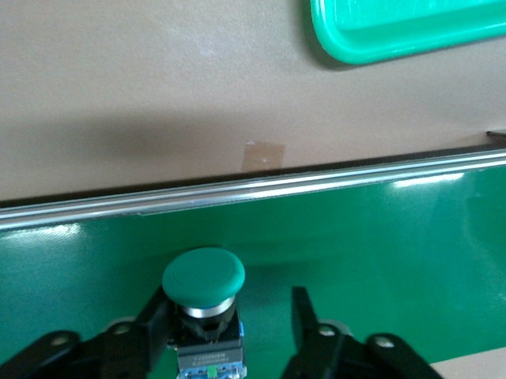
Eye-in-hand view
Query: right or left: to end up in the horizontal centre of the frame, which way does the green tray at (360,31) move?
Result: Left
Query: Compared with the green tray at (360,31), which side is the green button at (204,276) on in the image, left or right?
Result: Left
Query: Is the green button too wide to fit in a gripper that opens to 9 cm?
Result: No
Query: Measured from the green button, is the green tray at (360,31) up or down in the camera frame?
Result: Up
